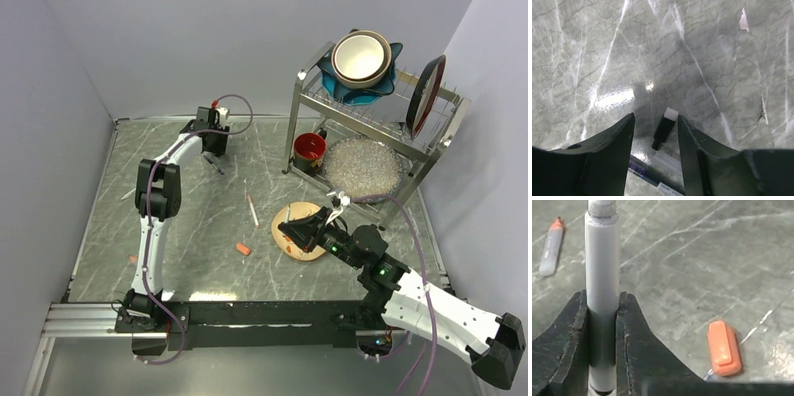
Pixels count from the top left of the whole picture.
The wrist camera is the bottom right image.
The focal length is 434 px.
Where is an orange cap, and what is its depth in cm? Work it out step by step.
Location: (721, 348)
Edge pixels: (708, 351), (739, 346)
Apparent span = √((739 − 708)² + (351 − 346)²) = 31 px
Actual span ≈ 2.6 cm
Depth = focal length × actual span ÷ apparent span = 434 × 2.6 ÷ 31 = 36.4 cm
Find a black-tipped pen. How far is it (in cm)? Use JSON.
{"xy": [600, 253], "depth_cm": 11.4}
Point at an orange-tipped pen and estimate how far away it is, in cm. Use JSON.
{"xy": [551, 245], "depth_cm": 60.5}
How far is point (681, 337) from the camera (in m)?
0.417
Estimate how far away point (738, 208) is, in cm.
47.6
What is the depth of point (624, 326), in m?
0.109
